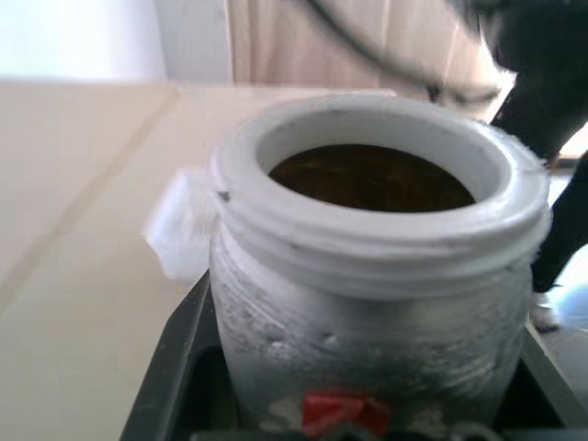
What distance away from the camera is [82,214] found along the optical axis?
0.36 meters

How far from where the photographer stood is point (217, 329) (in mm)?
63

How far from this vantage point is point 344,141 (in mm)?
66

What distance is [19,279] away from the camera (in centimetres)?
28.9

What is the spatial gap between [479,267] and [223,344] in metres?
0.04

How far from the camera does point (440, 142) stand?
61 mm

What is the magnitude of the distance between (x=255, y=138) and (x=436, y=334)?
4.2 cm

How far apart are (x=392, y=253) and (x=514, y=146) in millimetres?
29

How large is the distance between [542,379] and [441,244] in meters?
0.04

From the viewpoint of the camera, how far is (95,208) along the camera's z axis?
368 mm

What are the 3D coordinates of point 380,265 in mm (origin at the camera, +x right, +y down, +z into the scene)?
(12, 6, 50)

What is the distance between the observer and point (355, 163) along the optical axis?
69 mm

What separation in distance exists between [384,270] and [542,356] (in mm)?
40

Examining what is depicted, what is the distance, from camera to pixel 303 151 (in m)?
0.07

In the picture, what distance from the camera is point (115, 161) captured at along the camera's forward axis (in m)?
0.45

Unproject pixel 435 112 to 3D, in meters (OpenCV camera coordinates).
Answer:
(0.024, -0.019, 0.061)

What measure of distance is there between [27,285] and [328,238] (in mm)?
323

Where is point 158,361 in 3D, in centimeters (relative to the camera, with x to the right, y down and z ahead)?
(-2.2, 2.3, 5.9)
